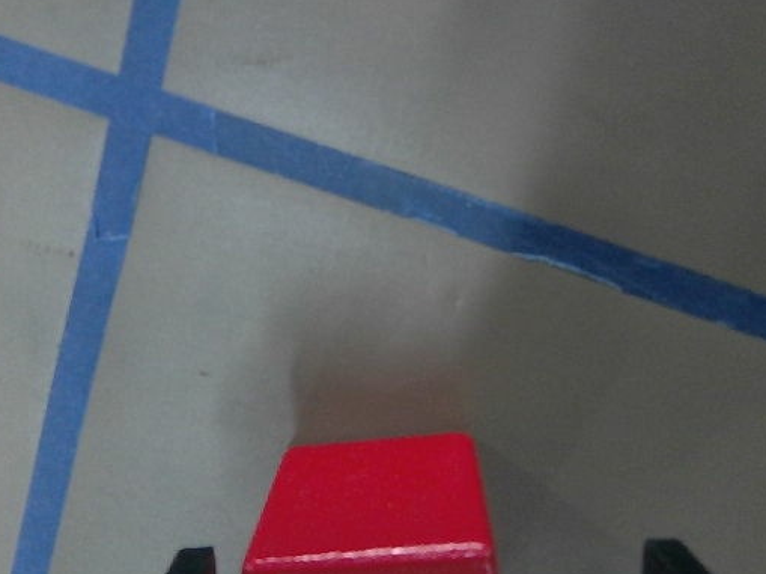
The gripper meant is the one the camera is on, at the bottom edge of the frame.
**Question:** side-to-side offset of the red block located at column 370, row 565 from fingertips
**Answer:** 0.012 metres left

**Question:** What distance is the red block located at column 370, row 565 from the camera at?
1) 0.530 metres 2) 0.264 metres 3) 0.132 metres
**Answer:** 3

